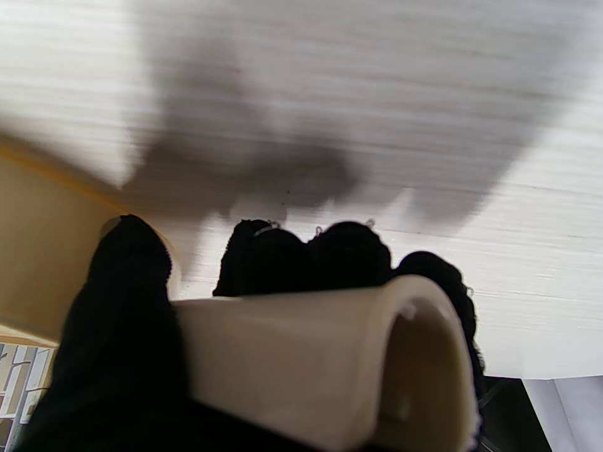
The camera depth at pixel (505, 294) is 7 in.
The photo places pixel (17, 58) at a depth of 3 in.
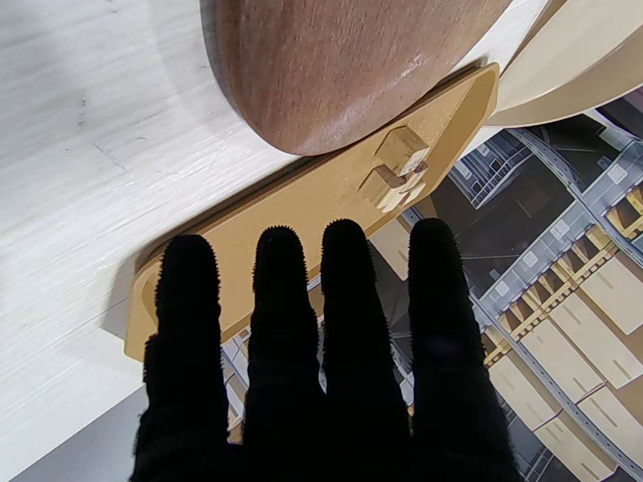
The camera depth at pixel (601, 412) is 21 in.
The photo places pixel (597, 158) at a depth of 22 in.
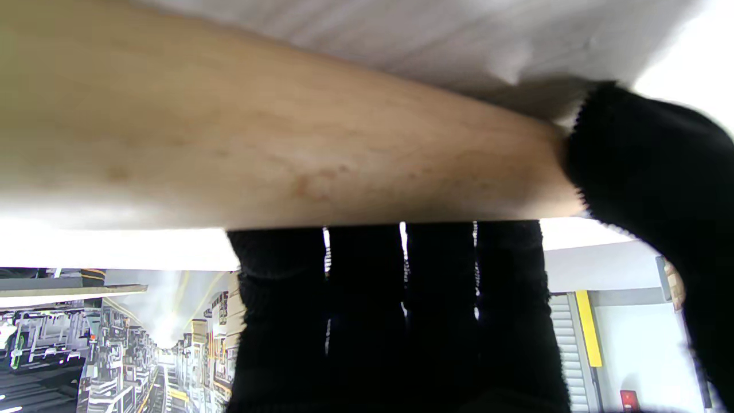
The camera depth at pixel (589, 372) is 23 in.
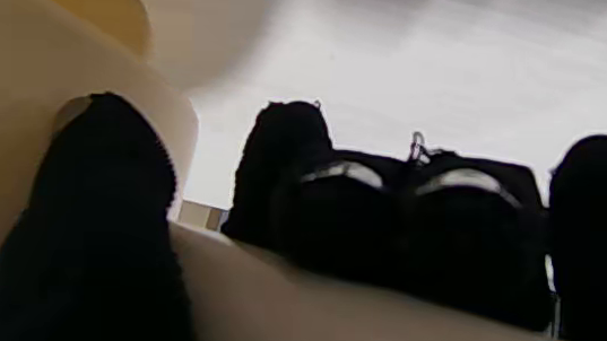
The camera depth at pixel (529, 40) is 6 in.
